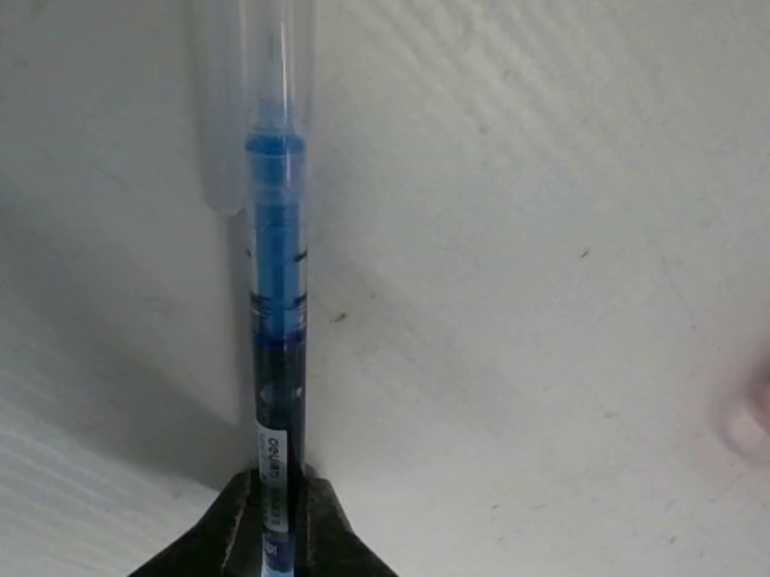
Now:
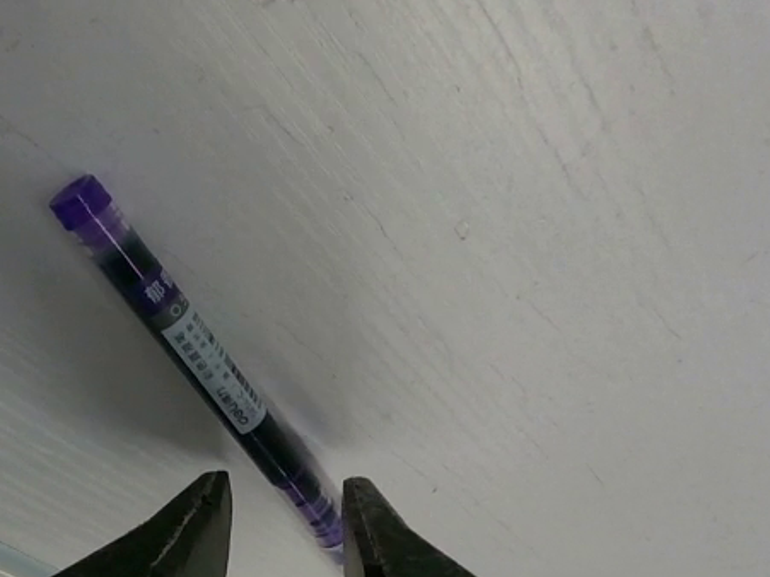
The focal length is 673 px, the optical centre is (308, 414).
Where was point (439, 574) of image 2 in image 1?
on the gripper
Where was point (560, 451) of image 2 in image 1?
out of view
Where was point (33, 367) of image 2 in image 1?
out of view
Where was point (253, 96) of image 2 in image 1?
out of view
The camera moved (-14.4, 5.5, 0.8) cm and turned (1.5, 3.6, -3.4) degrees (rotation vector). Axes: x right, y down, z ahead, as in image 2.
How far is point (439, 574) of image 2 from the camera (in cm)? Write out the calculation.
Match in image 1: it moves with the camera, so can't triangulate
Depth by eye ≈ 8.9 cm
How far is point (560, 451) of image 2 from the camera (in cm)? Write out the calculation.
Match in image 1: out of view, so can't triangulate
Depth by eye ≈ 16.9 cm
